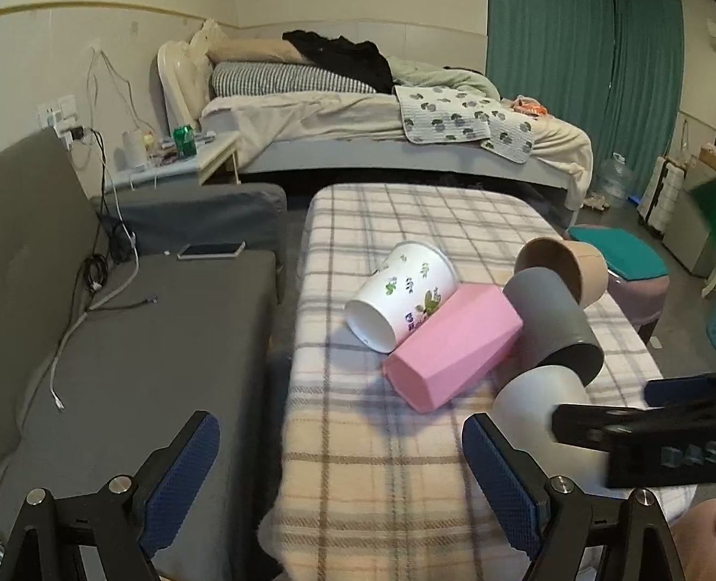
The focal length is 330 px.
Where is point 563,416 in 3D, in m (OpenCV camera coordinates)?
(0.098, 0.056, 0.127)

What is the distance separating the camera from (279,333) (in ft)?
2.257

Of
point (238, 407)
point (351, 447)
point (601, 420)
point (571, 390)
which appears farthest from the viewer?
point (238, 407)

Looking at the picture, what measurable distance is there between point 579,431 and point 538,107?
6.477ft

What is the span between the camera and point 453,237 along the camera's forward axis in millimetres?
434

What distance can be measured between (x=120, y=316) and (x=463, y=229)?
0.672m

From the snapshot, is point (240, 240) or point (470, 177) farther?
point (470, 177)

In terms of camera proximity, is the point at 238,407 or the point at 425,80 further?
the point at 425,80

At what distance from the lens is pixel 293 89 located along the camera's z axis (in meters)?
1.332

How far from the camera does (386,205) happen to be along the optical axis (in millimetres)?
506

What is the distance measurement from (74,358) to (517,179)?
182.0cm

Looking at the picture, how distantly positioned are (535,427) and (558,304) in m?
0.113

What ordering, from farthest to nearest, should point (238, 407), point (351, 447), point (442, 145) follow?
point (442, 145)
point (238, 407)
point (351, 447)

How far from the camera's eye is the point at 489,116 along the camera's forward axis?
1.298 metres

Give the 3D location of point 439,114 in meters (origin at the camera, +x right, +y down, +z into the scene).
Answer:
(0.367, -0.787, 1.301)

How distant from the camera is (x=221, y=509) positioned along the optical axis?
12.54 inches

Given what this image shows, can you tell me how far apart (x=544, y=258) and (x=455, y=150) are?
1.280m

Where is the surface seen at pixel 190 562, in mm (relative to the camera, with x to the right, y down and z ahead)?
(-192, 309, 250)

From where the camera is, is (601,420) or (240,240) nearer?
(601,420)

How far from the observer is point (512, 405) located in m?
0.179

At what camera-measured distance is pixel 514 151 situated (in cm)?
136.5

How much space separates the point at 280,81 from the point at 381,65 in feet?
1.704

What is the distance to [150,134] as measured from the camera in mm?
1011
